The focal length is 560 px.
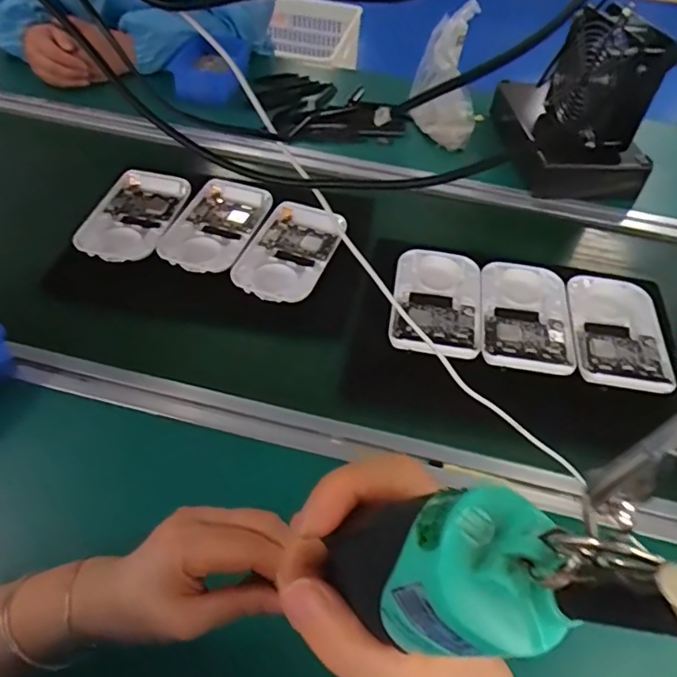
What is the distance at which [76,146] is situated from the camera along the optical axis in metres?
0.80

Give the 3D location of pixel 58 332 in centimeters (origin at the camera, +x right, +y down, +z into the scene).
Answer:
(-29.9, -0.6, 60.1)

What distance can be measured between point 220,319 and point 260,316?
43 mm

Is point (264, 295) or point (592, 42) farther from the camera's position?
point (592, 42)

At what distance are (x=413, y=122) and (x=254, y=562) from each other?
798 millimetres

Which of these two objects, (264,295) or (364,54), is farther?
(364,54)

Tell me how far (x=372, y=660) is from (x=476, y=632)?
6.7 cm

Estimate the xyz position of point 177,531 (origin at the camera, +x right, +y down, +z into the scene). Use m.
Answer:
(-0.090, 0.108, 0.316)

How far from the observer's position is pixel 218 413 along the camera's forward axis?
536mm

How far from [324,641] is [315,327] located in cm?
47.1

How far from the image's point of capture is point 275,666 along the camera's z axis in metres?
0.36

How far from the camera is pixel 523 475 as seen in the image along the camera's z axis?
1.699 ft

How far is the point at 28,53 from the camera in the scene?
814mm

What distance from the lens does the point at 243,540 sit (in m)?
0.31

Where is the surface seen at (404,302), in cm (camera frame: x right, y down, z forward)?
(7.4, -4.0, 63.3)

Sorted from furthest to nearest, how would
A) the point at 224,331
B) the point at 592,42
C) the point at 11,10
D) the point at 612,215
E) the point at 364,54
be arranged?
1. the point at 364,54
2. the point at 11,10
3. the point at 612,215
4. the point at 592,42
5. the point at 224,331

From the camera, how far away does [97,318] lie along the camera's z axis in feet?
1.97

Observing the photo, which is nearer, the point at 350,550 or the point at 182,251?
the point at 350,550

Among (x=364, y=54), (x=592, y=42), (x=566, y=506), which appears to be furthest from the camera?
(x=364, y=54)

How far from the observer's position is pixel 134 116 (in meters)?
0.78

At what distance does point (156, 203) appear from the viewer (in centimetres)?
71.1

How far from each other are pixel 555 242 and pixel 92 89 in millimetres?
733

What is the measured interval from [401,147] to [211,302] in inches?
18.47
